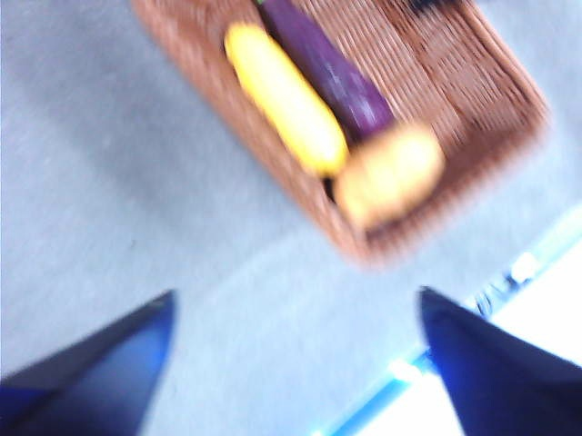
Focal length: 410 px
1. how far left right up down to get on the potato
right 0.083 m, then up 0.007 m
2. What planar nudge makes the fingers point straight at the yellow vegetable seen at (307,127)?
right 0.008 m, then up 0.024 m
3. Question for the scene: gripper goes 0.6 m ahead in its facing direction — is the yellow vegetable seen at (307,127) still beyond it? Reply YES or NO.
NO
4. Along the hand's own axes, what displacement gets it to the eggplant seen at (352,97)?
right 0.045 m, then up 0.046 m, then forward 0.236 m
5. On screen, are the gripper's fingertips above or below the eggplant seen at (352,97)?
below
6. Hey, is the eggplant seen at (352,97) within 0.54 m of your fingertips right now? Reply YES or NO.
YES
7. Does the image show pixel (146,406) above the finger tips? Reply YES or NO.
NO
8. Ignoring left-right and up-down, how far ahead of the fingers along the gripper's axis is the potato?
about 0.199 m
